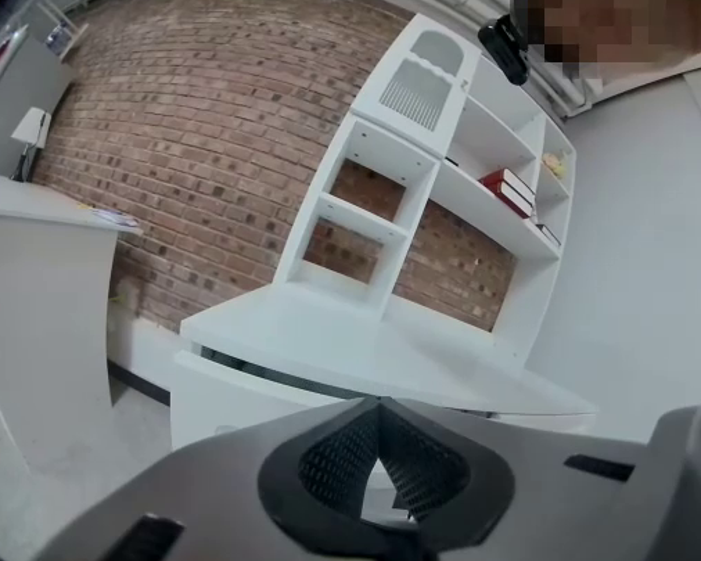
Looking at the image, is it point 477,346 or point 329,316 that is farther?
point 477,346

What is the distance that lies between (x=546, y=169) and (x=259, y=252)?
4.033 feet

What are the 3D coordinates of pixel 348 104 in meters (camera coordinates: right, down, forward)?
(-0.029, -0.771, 0.777)

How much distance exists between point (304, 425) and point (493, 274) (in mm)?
1168

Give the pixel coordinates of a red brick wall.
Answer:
(209, 117)

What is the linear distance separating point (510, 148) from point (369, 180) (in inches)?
24.07

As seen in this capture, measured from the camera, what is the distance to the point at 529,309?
734 millimetres

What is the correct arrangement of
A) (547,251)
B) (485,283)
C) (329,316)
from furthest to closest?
(485,283) → (547,251) → (329,316)

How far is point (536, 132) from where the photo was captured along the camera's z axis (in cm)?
61.3

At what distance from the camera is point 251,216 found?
773 millimetres

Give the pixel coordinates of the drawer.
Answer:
(238,392)

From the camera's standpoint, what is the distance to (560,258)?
65.0 cm

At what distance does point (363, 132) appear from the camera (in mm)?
536

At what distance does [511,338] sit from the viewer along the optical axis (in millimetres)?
776

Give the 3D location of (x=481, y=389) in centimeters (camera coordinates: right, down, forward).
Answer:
(20.6, 17.5, 26.8)

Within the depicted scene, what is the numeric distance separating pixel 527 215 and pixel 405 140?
49.4 centimetres

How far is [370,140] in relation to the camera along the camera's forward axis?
0.563 m

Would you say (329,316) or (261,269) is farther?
(261,269)

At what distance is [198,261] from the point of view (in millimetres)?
757
